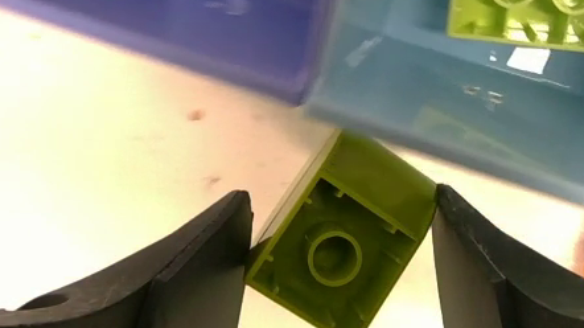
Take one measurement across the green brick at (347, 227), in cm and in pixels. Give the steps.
Real size ≈ 4.6 cm
Opposite edges: (294, 312), (394, 154)
Apparent size = √((394 − 294)² + (312 − 154)²) = 187 px
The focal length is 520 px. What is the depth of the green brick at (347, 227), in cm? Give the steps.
Distance = focal length × real size / apparent size = 520 × 4.6 / 187 = 12.8 cm
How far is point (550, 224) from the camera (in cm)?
18.2
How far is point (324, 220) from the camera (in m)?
0.130
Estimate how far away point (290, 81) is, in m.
0.103
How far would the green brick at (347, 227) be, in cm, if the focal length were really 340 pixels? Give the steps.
Distance = focal length × real size / apparent size = 340 × 4.6 / 187 = 8.4 cm
